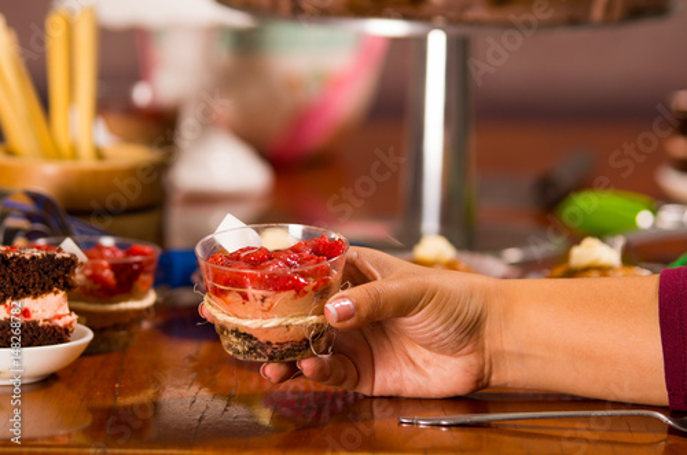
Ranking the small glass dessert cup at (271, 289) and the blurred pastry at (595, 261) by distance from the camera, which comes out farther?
blurred pastry
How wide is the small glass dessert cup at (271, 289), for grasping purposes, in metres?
0.07
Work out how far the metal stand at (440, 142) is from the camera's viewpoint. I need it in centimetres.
112
